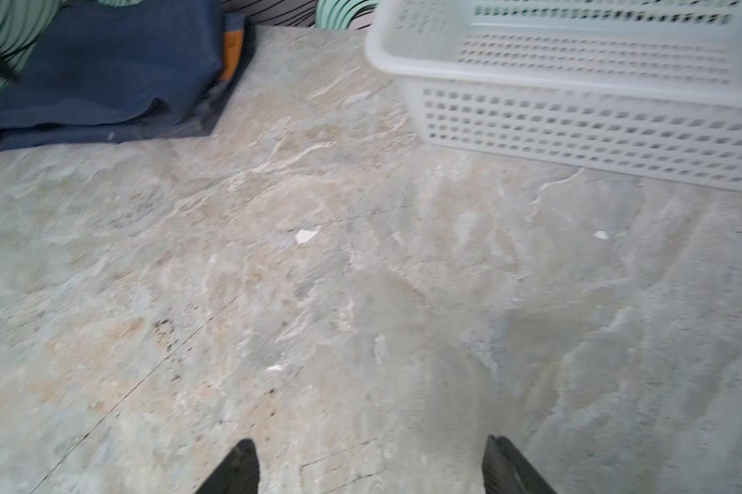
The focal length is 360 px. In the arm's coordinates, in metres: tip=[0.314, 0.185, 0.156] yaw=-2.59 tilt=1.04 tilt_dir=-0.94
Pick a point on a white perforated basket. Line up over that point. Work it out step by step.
White perforated basket: at (618, 129)
Going straight down, the gripper lands at: (394, 484)
Error right in the image ≈ 0.172 m
Error up in the image ≈ 0.201 m
Image right, in the arm's axes = (cos(yaw), sin(yaw)) = (cos(-2.59), sin(-2.59)) = (-0.852, -0.524)
Image up, in the arm's axes = (-sin(yaw), cos(yaw)) = (0.524, -0.852)
Move = error right · image right + error up · image up = 0.172 · (-0.852, -0.524) + 0.201 · (0.524, -0.852) = (-0.041, -0.261) m
Target = tip + move = (0.314, 0.185) + (-0.041, -0.261) = (0.273, -0.076) m
Distance to move = √((-0.041)² + (-0.261)²) = 0.264 m
Lined up already (within 0.02 m)? 0.264 ≥ 0.02, so no
